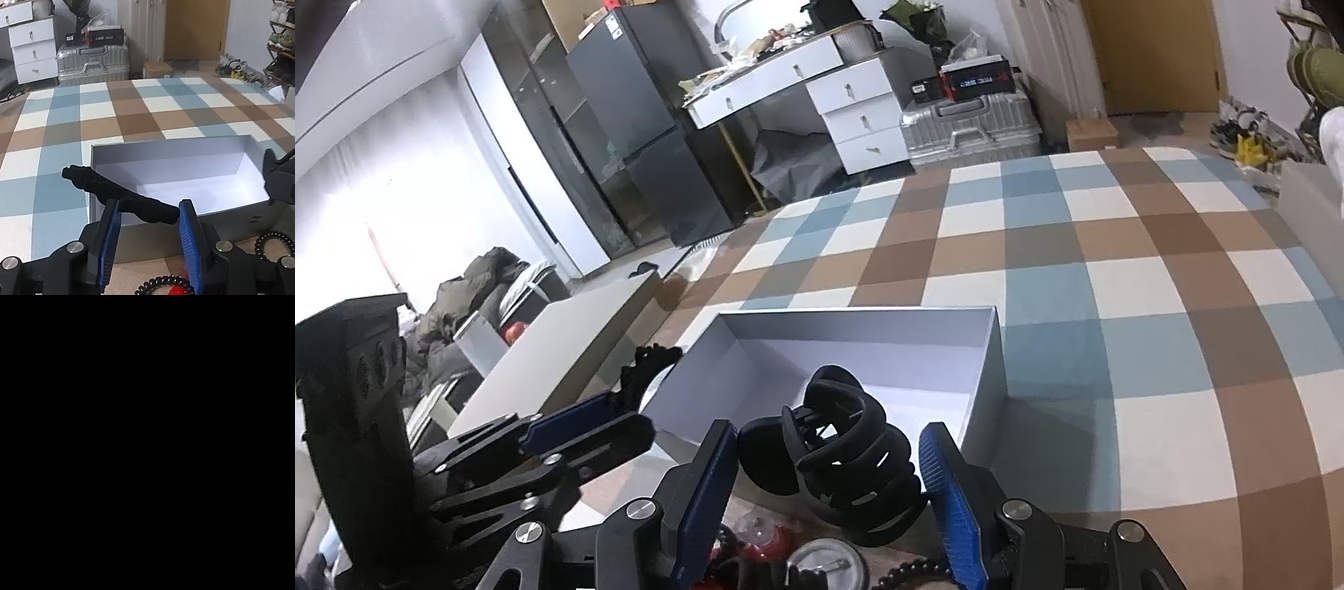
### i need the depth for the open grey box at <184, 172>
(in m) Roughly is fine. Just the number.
0.25

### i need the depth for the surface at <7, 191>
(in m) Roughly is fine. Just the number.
0.24

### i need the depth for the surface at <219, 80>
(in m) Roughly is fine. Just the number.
0.58

